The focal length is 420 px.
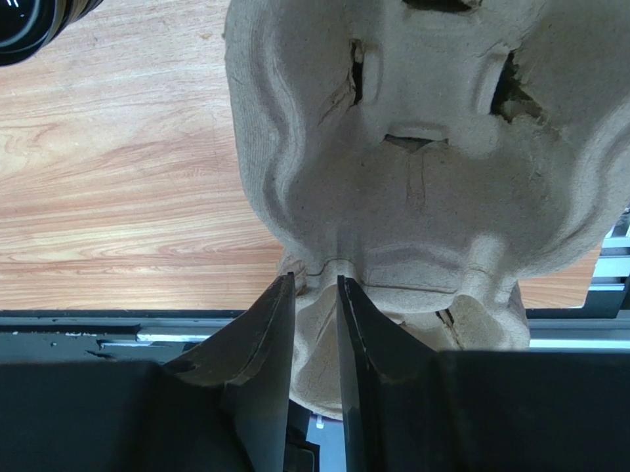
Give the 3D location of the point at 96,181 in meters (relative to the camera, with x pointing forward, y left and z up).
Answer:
(0.286, 0.148, 0.037)

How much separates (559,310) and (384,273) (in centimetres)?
25.0

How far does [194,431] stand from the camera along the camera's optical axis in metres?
0.045

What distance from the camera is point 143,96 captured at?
0.767 ft

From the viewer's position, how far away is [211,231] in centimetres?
30.2

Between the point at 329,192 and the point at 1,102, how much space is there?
232 millimetres

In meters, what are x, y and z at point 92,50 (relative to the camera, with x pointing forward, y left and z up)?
(0.219, 0.116, 0.097)

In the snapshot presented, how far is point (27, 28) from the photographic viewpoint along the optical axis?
0.146 metres

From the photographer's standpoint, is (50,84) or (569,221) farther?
(50,84)

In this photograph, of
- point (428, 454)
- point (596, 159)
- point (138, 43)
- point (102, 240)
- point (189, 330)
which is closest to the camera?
point (428, 454)

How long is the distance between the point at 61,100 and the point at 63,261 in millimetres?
167

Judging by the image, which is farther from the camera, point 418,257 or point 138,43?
point 138,43

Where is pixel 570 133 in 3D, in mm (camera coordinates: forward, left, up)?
(112, -68, 27)

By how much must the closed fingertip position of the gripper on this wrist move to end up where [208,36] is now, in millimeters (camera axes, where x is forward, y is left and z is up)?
(55, 51, 114)

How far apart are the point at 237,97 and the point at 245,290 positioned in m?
0.257

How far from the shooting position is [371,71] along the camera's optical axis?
0.139m

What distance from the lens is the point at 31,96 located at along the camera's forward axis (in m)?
0.246

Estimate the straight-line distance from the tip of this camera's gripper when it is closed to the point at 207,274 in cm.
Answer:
20.8

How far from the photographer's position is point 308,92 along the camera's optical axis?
11.3 cm

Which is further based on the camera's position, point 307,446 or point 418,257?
point 307,446

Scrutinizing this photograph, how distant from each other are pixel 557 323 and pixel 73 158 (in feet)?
1.227

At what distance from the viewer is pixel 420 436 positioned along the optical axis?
4.0cm

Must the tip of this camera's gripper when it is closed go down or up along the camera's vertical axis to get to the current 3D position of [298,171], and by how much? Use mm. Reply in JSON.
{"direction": "up", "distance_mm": 35}

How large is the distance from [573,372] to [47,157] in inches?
12.61

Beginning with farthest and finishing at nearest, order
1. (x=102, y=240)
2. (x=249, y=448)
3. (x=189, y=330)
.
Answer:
(x=189, y=330) → (x=102, y=240) → (x=249, y=448)

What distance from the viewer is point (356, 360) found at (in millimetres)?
76

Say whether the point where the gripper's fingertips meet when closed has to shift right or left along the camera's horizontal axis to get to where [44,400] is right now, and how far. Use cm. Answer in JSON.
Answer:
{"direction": "left", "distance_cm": 2.0}
